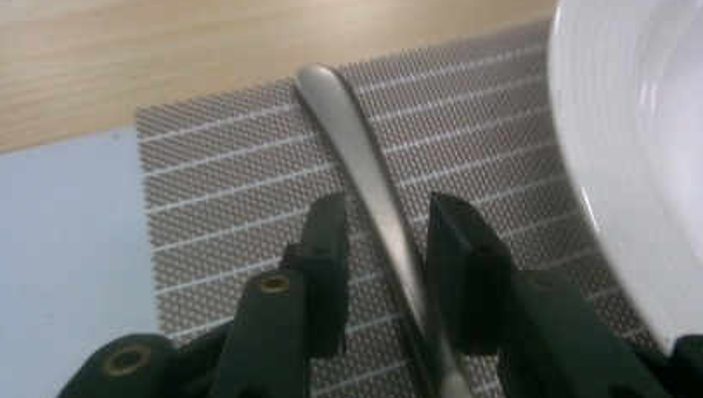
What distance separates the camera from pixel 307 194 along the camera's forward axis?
11.9cm

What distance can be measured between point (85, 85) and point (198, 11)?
0.184 ft

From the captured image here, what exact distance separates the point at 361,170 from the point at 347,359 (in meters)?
0.056

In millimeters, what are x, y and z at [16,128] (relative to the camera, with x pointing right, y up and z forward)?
(-125, 26, 140)

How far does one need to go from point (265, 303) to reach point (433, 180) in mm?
75

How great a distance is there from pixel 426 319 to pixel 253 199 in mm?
62

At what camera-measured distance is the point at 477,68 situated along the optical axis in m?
0.138

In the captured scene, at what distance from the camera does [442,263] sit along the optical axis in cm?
8.5

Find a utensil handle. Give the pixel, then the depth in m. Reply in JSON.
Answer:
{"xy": [366, 173], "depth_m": 0.120}

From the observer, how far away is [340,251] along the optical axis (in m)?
0.077

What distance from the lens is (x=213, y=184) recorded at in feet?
0.389

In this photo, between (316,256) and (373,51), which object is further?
(373,51)

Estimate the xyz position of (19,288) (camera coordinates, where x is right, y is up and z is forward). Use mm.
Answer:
(-93, -25, 105)

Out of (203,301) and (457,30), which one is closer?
(203,301)

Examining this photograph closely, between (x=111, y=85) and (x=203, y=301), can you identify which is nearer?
(x=203, y=301)

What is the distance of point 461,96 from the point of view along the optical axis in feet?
0.438

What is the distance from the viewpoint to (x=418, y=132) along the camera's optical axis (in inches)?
5.04

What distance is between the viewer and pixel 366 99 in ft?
0.433
